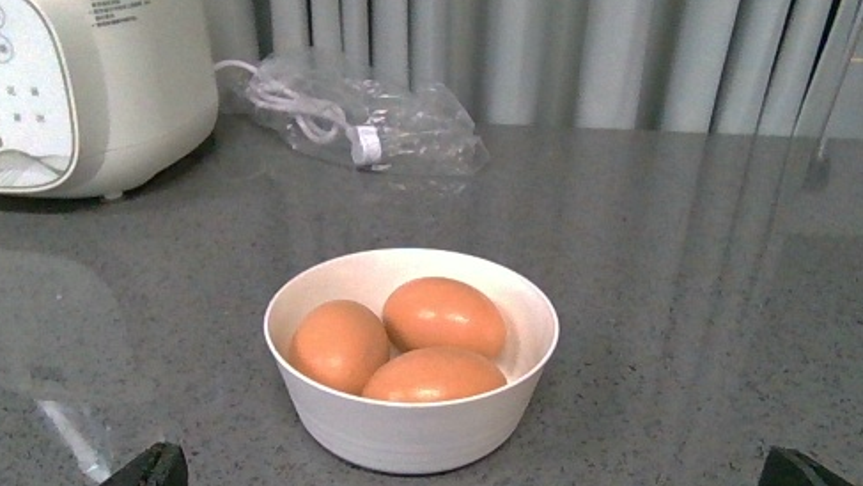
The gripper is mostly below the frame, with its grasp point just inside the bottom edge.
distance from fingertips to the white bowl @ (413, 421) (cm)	14.4
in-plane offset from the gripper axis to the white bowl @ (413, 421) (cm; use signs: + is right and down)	(-0.5, 8.6)
